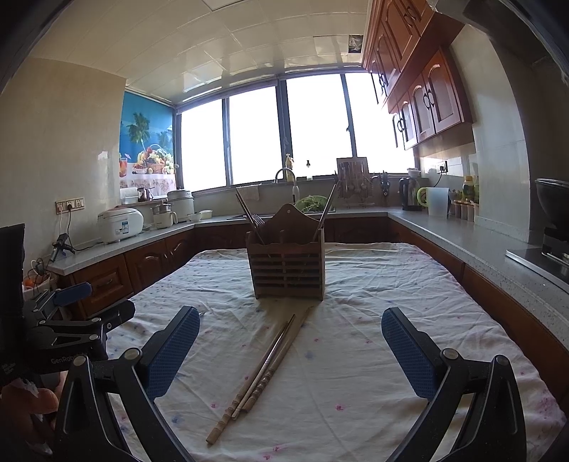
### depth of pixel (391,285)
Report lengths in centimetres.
43.0 cm

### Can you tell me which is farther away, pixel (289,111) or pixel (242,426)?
pixel (289,111)

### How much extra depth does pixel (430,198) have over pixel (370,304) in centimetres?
56.8 cm

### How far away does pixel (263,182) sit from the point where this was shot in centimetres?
211.2 cm

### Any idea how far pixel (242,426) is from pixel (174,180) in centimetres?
266.8 cm

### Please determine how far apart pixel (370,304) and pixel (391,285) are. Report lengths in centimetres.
9.4 cm

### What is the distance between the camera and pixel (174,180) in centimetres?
227.7 cm

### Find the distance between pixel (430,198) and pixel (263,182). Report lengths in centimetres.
157.5 cm

